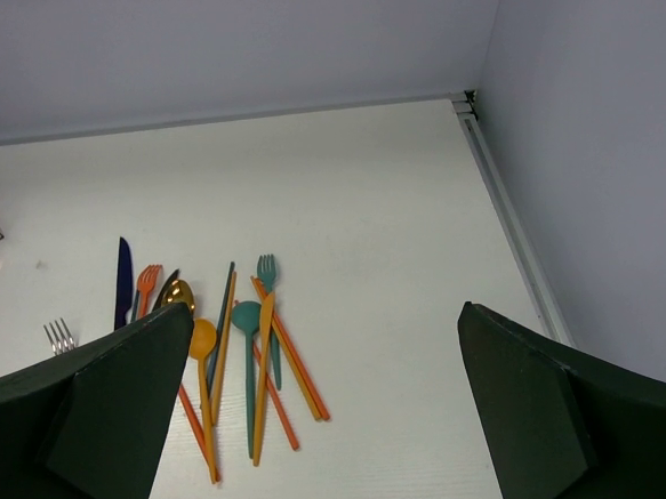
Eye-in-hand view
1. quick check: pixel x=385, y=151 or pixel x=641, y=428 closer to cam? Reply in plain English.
Between pixel x=641, y=428 and pixel x=385, y=151, the nearer to the camera turns out to be pixel x=641, y=428.
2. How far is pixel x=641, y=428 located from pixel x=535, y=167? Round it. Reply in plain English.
The segment joining pixel x=641, y=428 and pixel x=535, y=167 has a length of 23 in.
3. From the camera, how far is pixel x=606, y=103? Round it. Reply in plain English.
The camera sees pixel x=606, y=103 at a depth of 18 in.
